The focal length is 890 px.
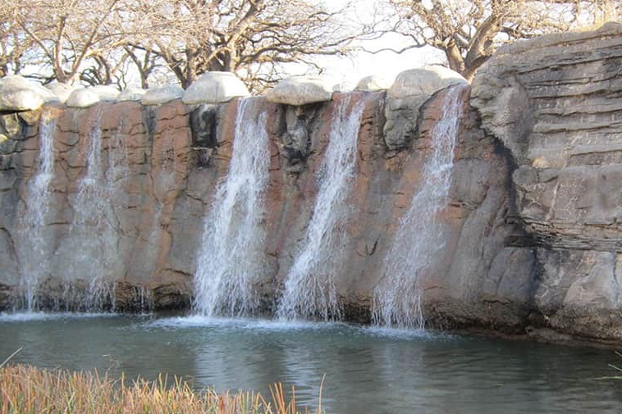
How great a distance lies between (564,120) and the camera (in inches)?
422

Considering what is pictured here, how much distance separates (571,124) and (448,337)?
9.87ft

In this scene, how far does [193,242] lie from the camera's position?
14328 millimetres

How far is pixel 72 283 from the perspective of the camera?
48.3ft

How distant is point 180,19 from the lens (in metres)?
24.2

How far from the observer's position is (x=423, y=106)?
41.3ft

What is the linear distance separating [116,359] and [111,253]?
17.3 feet

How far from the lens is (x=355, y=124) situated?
13324 mm

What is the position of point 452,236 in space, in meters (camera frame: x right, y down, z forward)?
(1.89, 0.39, 11.84)

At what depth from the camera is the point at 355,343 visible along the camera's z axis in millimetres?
10605

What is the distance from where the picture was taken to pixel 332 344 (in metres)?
10.6

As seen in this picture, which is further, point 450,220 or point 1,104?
point 1,104

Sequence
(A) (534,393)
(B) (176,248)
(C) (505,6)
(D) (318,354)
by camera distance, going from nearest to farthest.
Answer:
1. (A) (534,393)
2. (D) (318,354)
3. (B) (176,248)
4. (C) (505,6)

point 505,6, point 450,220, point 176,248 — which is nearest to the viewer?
point 450,220

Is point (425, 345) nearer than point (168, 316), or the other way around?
point (425, 345)

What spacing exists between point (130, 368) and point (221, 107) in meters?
6.32

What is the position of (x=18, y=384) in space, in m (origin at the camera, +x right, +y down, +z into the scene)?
(-1.55, 0.94, 4.82)

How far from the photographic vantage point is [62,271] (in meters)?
14.8

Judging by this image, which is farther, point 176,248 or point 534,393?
point 176,248

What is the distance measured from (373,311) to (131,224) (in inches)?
192

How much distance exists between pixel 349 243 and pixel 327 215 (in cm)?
65

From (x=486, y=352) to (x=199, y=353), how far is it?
3.22m

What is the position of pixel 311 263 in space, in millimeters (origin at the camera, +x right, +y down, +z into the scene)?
(8, 823, 13003)
